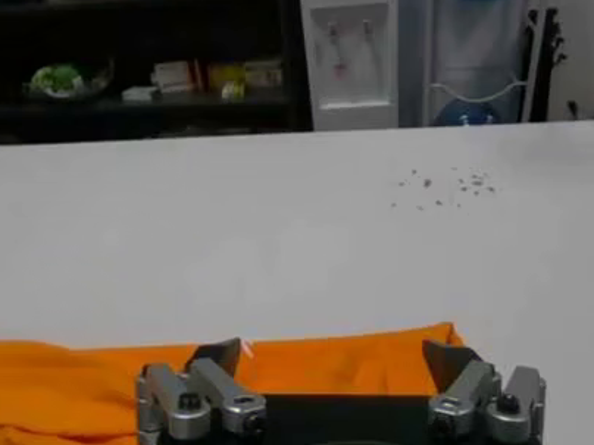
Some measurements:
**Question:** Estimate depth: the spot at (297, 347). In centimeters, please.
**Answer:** 36.7 centimeters

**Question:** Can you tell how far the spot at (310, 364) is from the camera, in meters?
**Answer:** 0.353 meters

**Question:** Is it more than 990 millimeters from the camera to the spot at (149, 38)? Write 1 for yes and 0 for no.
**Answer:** 1

